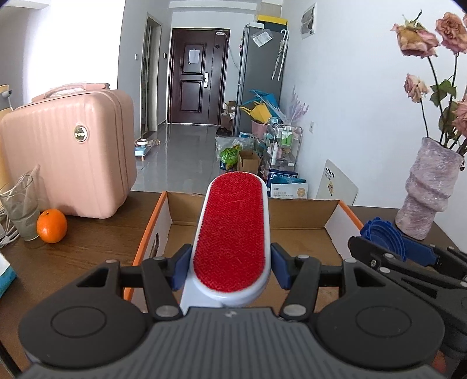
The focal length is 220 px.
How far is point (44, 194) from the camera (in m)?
0.308
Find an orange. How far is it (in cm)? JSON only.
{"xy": [51, 225], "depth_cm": 27.3}
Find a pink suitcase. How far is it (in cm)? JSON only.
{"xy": [80, 138], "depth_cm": 27.3}
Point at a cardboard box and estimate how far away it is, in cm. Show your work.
Position in the image: (247, 163)
Edges: (237, 159), (260, 163)
Span in the image = √((260 - 237)² + (163 - 159)²) = 23 px
True span ≈ 22.7 cm
Depth = focal length × true span / span in the image = 220 × 22.7 / 23 = 217.1 cm
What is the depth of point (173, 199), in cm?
36.0
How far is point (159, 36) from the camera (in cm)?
290.2
